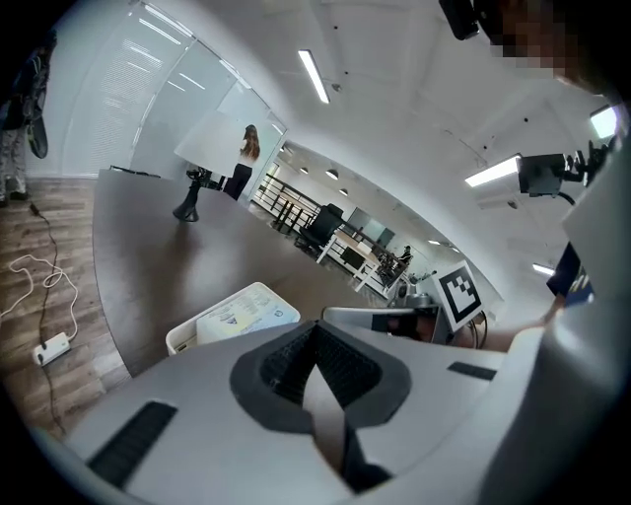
Prompt: Seen from the camera, which is farther off, the point at <230, 257> or the point at <271, 208>?
Response: The point at <271, 208>.

Prompt: Looking at this photo, is the point at <343, 177> farther from the camera than the point at <335, 151>?
Response: Yes.

Prompt: Give an estimate of the distance between the point at <343, 177> and the point at <437, 149>.
Response: About 2.79 m.

Prompt: Depth estimate for the point at <437, 149>, please.
Response: About 2.31 m.

Prompt: What depth would a depth sensor at the camera report for the point at <399, 272>?
Response: About 3.54 m.

Prompt: Work out how far the point at <311, 214> is from the camera's viewpoint.
Response: About 3.44 m.

Prompt: Let me check the distance from the point at <399, 272> to the point at <230, 257>.
Response: About 4.02 m.

